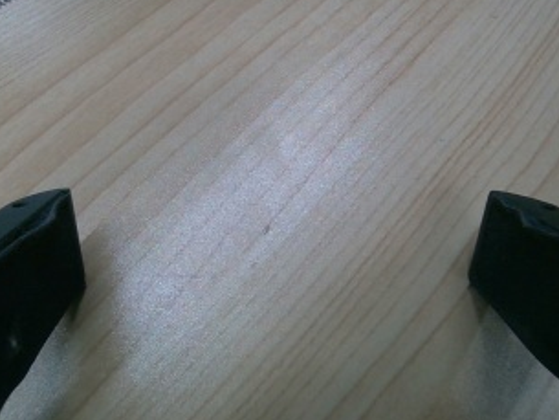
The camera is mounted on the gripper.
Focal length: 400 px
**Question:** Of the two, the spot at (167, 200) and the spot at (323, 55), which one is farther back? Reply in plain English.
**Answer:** Ranking the spot at (167, 200) and the spot at (323, 55) by depth, the farther comes out as the spot at (323, 55).

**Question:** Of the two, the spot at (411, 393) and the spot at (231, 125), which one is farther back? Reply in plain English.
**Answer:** Ranking the spot at (411, 393) and the spot at (231, 125) by depth, the farther comes out as the spot at (231, 125).

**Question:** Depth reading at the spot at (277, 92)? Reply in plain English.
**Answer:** The spot at (277, 92) has a depth from the camera of 11.9 centimetres.

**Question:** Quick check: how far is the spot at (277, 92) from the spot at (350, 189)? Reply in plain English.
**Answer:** The vector from the spot at (277, 92) to the spot at (350, 189) has a length of 3.7 centimetres.

